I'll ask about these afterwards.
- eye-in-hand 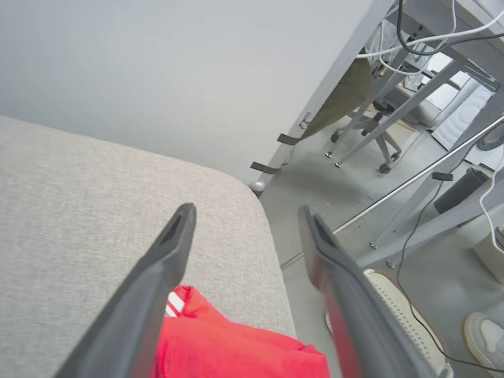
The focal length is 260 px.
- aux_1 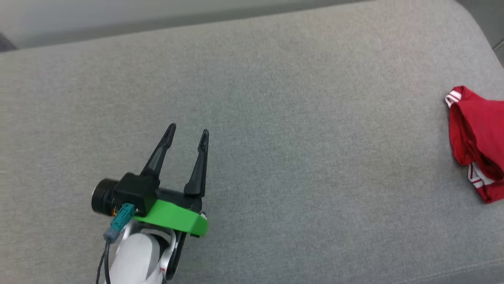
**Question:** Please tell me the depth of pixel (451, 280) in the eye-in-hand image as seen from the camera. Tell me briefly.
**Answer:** It's about 1141 millimetres away.

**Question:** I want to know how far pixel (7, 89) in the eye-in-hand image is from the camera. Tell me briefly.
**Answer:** I'd estimate 447 millimetres.

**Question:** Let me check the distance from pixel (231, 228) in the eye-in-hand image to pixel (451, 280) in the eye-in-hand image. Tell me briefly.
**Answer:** About 1238 millimetres, straight-line.

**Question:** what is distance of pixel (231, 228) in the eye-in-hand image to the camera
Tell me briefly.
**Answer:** Depth: 357 millimetres.

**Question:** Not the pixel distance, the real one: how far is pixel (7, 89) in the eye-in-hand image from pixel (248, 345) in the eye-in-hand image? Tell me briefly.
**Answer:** Close to 608 millimetres.

